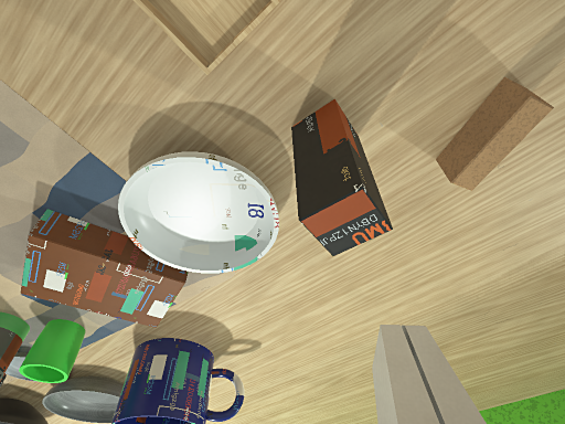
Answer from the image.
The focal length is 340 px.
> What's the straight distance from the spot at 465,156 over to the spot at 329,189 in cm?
11 centimeters.
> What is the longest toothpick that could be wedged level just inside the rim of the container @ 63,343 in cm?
4 centimeters.
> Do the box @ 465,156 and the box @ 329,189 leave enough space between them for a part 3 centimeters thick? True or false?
True.
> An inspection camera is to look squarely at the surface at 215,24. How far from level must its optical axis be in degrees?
90 deg.
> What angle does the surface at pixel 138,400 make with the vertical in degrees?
0 deg.
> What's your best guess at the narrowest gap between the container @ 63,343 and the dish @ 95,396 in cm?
8 centimeters.
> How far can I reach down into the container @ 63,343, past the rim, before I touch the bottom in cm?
4 centimeters.
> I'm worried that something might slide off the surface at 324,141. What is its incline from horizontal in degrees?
90 deg.
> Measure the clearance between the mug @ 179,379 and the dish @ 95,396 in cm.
4 centimeters.
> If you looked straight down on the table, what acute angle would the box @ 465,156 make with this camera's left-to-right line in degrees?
67 deg.
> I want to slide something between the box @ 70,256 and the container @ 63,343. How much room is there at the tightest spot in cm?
8 centimeters.
